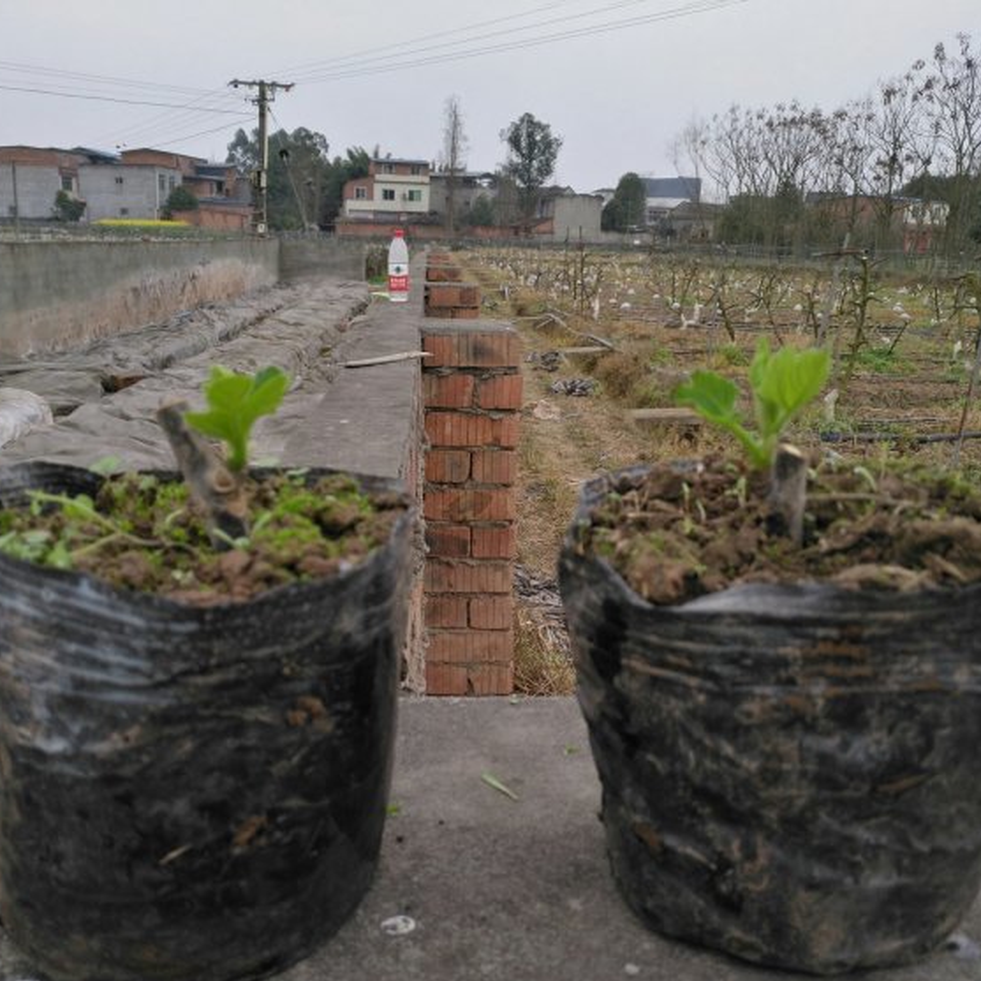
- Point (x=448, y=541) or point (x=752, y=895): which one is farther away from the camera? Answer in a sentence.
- Point (x=448, y=541) is deeper.
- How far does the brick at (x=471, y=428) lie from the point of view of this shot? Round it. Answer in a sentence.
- It's roughly 262 cm from the lens.
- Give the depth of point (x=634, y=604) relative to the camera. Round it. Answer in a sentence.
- I'd say 100 cm.
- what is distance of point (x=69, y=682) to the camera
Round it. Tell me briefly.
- About 97 cm.
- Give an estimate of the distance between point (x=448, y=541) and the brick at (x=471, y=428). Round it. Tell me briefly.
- About 23 cm apart.
